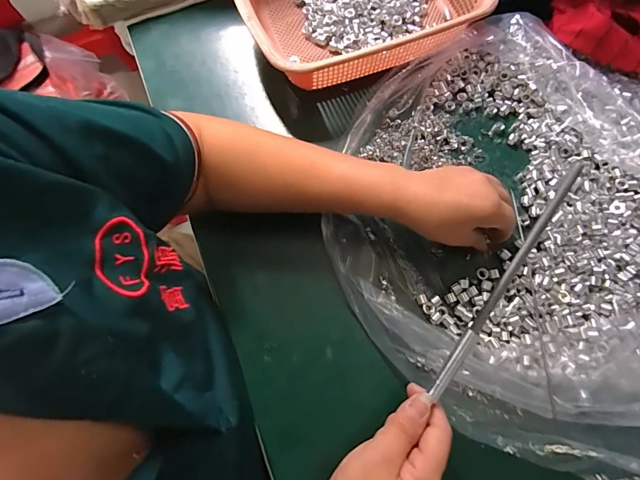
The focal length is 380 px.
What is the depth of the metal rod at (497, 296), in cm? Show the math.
Edges: (581, 159), (430, 403)
True span: about 22.5 cm
Apparent span = sqrt((581 - 430)^2 + (403 - 159)^2) = 287 px
Distance = focal length * true span / apparent span = 380 * 22.5 / 287 = 29.8 cm
